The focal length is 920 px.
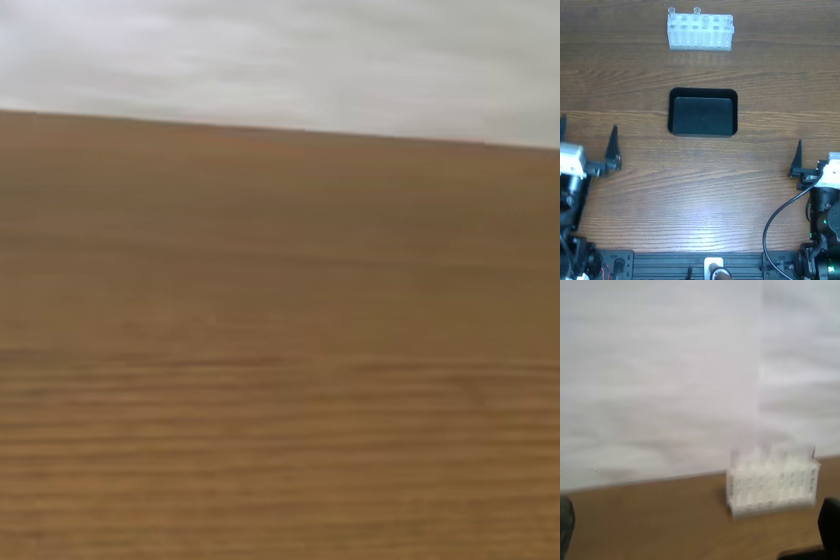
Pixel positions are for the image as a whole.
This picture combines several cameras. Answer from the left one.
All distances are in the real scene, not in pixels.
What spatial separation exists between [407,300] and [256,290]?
0.08 meters

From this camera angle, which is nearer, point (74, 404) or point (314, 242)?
point (74, 404)

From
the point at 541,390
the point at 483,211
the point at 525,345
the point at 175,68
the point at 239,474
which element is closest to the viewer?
the point at 239,474

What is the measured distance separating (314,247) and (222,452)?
0.17m

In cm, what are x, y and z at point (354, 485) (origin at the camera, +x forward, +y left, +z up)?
(35.1, -2.9, -7.9)

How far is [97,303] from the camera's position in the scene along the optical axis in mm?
437

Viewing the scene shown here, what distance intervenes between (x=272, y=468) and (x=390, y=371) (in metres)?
0.09

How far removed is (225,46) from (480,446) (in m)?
0.34

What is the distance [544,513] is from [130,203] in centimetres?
28.8

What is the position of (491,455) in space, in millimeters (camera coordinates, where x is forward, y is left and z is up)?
(375, -87, -72)

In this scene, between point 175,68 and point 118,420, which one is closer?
point 118,420

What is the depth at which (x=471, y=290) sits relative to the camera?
0.48 meters

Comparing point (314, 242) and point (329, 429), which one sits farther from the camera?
point (314, 242)

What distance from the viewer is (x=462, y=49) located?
0.62 m

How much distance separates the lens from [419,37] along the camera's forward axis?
0.61 metres

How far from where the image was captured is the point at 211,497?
340 millimetres

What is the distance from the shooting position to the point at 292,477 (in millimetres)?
352

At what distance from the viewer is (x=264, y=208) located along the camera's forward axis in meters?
0.54

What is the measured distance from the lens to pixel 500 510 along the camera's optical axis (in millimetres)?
349

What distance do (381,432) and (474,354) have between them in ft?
0.26

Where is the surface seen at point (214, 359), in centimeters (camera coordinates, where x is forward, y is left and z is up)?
(41.0, 2.9, -3.6)

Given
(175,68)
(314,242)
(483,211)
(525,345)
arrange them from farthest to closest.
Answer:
(175,68)
(483,211)
(314,242)
(525,345)

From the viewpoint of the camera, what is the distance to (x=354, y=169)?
0.59 m
